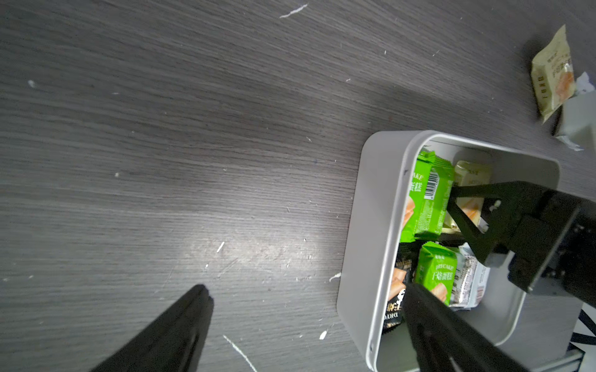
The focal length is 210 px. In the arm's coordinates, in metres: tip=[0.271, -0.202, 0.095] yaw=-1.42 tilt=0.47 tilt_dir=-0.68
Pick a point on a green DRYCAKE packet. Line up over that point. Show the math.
Green DRYCAKE packet: pixel (437, 260)
Where the gripper would land: (265, 231)
Offset right in the image ≈ 0.155 m
Offset up in the image ≈ -0.037 m
Image right, in the arm's axes = (cos(yaw), sin(yaw)) = (cos(-1.42), sin(-1.42)) = (0.150, -0.989)
Image up, in the arm's axes = (-sin(yaw), cos(yaw)) = (0.989, 0.150)
Move = offset right · image right + offset up · image up = 0.155 · (0.150, -0.989) + (-0.037) · (0.989, 0.150) = (-0.013, -0.159) m
Goal = tip + move = (0.271, -0.202) + (-0.013, -0.159) = (0.258, -0.361) m
Length of the move = √((-0.013)² + (-0.159)²) = 0.160 m
Already lined up (within 0.02 m)? 0.160 ≥ 0.02, so no
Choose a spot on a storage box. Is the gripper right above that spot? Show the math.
Storage box: pixel (392, 149)
Where the gripper would land: (265, 231)
Offset right in the image ≈ 0.085 m
Offset up in the image ≈ 0.062 m
Image right, in the arm's axes = (cos(yaw), sin(yaw)) = (cos(-1.42), sin(-1.42)) = (0.150, -0.989)
Image up, in the arm's axes = (-sin(yaw), cos(yaw)) = (0.989, 0.150)
Move = offset right · image right + offset up · image up = 0.085 · (0.150, -0.989) + 0.062 · (0.989, 0.150) = (0.074, -0.075) m
Goal = tip + move = (0.271, -0.202) + (0.074, -0.075) = (0.345, -0.277) m
Length of the move = √(0.074² + (-0.075)²) = 0.105 m
Lined up (within 0.02 m)? 0.105 ≥ 0.02, so no
